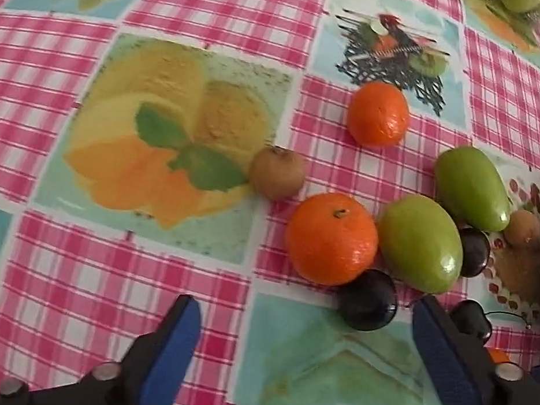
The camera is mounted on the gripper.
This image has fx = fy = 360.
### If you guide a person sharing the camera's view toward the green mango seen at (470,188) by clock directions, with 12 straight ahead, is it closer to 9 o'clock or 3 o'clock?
3 o'clock

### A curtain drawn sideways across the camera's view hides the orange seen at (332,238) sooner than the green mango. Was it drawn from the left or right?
left

